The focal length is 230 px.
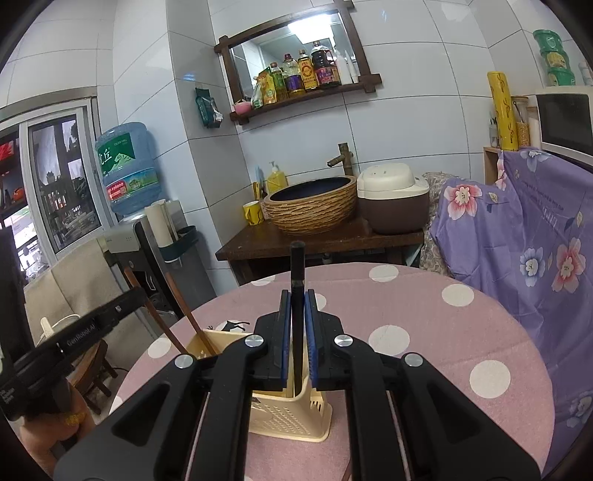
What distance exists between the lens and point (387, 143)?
0.958 m

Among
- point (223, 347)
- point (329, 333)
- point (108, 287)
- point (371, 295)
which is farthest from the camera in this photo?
point (108, 287)

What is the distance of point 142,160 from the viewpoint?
0.747 meters

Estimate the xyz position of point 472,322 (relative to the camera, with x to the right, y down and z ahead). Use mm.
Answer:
(305, 146, 289)

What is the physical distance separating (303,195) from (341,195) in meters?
0.302

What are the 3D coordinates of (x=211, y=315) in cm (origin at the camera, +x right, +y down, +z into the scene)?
(-21.1, 18.8, 51.3)

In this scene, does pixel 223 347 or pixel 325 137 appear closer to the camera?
pixel 223 347

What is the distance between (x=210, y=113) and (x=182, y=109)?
13.9 cm

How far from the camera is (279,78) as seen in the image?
0.883 meters

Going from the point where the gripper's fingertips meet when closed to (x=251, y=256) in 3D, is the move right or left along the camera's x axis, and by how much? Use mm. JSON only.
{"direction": "left", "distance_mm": 174}

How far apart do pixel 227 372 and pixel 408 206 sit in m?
0.648

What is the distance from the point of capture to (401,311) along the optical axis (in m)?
0.382

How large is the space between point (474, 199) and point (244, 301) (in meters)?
0.720

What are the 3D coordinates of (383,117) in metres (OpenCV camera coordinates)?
(0.403, -0.572, 0.907)

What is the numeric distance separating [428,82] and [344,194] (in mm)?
742

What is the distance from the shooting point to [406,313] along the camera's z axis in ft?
1.221

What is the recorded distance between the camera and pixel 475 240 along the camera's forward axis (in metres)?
0.529

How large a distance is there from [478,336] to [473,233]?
0.397 metres

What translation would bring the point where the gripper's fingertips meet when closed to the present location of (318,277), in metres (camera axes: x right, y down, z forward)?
(0.053, 0.059, 0.433)

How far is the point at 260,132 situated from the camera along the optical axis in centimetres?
109.8

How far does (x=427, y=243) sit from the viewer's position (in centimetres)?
63.7

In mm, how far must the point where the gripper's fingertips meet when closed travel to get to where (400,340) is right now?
288

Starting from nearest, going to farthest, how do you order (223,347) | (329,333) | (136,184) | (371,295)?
(329,333) → (223,347) → (371,295) → (136,184)

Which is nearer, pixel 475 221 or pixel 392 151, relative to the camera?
pixel 475 221

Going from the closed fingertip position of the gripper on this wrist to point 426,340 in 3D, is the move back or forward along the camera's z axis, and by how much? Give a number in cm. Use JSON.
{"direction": "forward", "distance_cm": 17.2}

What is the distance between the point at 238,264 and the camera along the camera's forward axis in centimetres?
92.7
